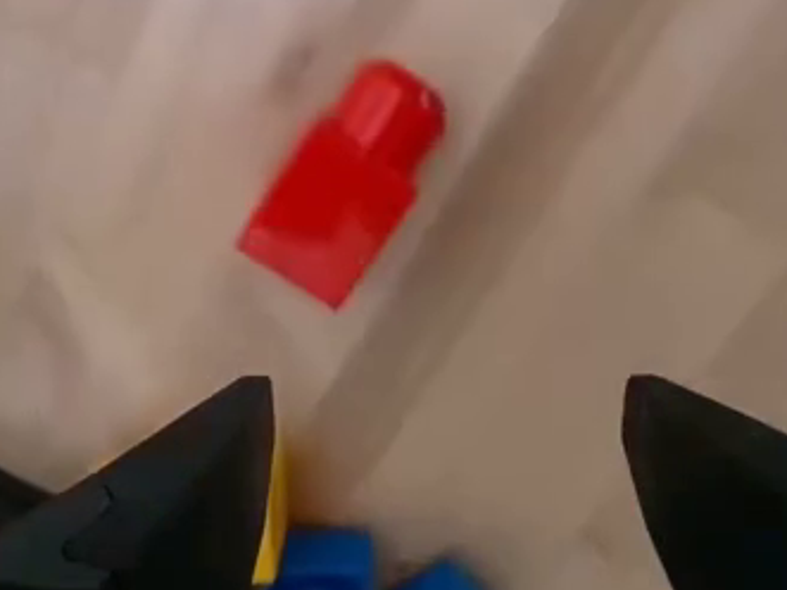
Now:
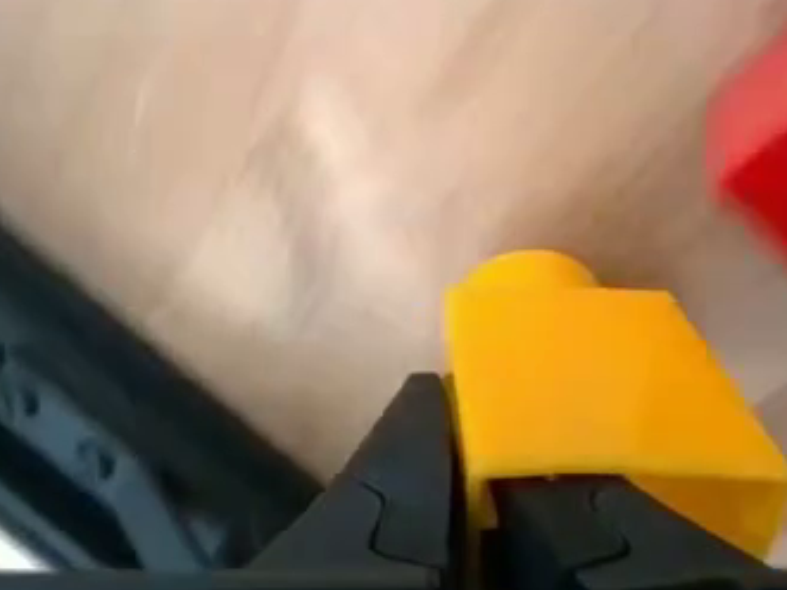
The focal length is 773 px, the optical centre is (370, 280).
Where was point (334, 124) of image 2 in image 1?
[64, 272]
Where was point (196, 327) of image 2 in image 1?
out of view
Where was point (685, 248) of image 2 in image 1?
[269, 296]
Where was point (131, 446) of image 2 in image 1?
out of view
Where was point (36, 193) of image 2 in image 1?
out of view
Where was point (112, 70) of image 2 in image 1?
out of view
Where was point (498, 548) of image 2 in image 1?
on the gripper
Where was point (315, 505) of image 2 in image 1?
on the gripper
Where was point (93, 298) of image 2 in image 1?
out of view
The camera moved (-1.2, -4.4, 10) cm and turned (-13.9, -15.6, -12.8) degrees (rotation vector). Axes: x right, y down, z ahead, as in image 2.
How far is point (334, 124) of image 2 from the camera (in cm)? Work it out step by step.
In image 1: (64, 272)
Lens distortion: small
With the camera's turn undone = (64, 272) rotated by (13.9, 15.6, 12.8) degrees = (310, 44)
Parallax in y = 44 − 124 = -80 px
Pixels from centre = 44 − 280 = -236 px
Depth = (focal length × move down − pixels from centre × move ahead) / parallax = (773 × (-4.4) − (-236) × 10) / (-80) = (-3401.2 − (-2360)) / (-80) = -1041.2 / (-80) = 13.0 cm
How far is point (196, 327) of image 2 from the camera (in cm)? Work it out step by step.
In image 1: out of view, so can't triangulate
Depth ≈ 16.7 cm
